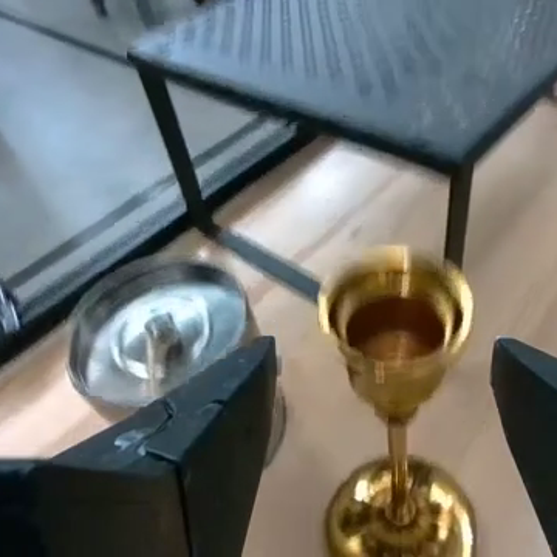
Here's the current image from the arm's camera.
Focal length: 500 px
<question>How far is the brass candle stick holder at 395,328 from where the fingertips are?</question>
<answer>0.01 meters.</answer>
